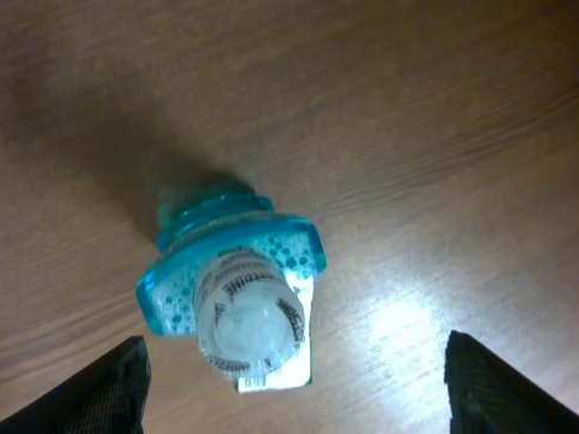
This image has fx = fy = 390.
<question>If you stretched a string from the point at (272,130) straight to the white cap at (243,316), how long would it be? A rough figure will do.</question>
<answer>Measured in 3D, the distance from the point at (272,130) to the white cap at (243,316) is 19 cm.</answer>
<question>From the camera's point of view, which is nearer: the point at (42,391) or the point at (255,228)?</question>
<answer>When the point at (42,391) and the point at (255,228) are compared by distance to the camera, the closer is the point at (255,228).</answer>
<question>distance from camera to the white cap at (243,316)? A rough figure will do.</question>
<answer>The z-distance from the camera to the white cap at (243,316) is 11 cm.</answer>
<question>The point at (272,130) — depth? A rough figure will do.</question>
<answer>The range from the camera to the point at (272,130) is 27 cm.</answer>
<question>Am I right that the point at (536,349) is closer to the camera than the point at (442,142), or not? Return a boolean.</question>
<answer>False</answer>
